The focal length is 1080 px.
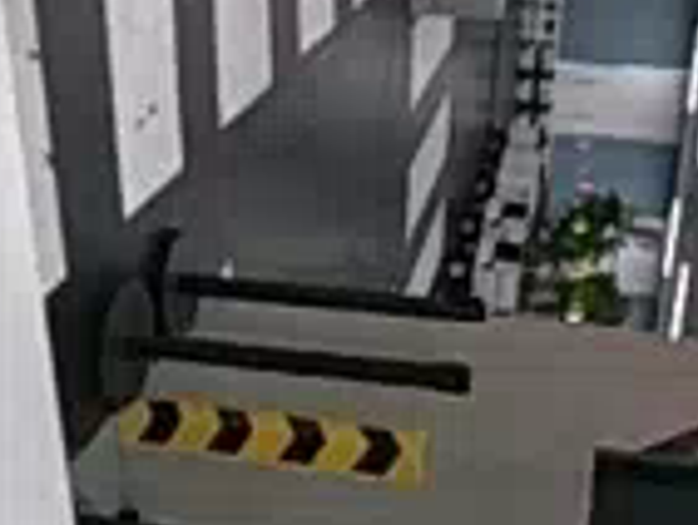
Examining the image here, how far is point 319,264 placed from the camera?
4.913m

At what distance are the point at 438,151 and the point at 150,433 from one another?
19.709 feet

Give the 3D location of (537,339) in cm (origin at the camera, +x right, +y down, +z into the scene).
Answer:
(54.6, 22.4, 313.9)

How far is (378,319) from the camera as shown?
10.975 ft

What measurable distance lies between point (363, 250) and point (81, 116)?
363.3 cm

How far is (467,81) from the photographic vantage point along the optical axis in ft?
33.202

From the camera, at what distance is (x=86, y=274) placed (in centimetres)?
251.4

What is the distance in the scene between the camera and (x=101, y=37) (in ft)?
8.091

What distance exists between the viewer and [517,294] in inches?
398.76

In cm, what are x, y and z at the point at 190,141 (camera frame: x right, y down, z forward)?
(-46.0, -35.1, 311.2)

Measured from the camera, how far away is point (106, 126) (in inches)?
99.67

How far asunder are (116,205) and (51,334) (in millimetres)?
411

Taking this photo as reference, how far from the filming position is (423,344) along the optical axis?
3.159 metres

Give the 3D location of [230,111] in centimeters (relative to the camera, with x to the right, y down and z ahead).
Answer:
(-37.9, -48.0, 342.1)

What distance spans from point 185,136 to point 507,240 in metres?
7.554

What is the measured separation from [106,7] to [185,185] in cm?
72.5

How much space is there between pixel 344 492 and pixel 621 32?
43.749 ft

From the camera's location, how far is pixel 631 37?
1494.5cm
